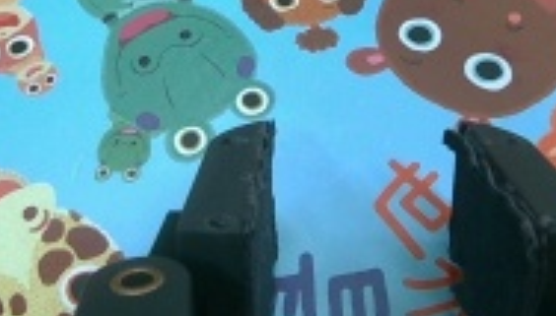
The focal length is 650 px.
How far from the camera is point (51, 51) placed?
0.440 feet

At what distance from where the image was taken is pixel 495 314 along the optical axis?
3.09 inches

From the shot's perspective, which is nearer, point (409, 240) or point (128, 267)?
point (128, 267)

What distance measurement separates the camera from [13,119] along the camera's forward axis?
127 millimetres

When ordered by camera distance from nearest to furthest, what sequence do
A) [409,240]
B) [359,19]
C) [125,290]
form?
[125,290] < [409,240] < [359,19]

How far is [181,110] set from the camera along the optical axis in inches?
4.96

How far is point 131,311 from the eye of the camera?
63 millimetres

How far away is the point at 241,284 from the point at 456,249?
0.05m

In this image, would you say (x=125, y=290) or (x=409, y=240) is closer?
(x=125, y=290)

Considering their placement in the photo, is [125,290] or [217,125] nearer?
[125,290]

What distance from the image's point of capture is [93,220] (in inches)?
4.54

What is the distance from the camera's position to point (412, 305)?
105mm

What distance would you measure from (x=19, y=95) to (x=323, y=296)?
72 millimetres

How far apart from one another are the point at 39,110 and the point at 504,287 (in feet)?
0.30

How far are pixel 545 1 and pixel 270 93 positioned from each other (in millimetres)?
63

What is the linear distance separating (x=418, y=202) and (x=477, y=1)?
5.1 cm

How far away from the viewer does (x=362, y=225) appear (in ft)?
0.37

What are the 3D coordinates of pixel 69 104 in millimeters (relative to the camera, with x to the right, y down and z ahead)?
(-40, -10, 127)

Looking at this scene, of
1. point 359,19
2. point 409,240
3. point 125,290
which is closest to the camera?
point 125,290

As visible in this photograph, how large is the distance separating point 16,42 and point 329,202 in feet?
0.24

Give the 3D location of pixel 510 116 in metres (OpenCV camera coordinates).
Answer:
(0.045, -0.008, 0.122)

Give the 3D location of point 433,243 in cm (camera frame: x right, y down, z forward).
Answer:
(2.7, 1.5, 11.0)

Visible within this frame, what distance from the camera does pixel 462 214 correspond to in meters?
0.09
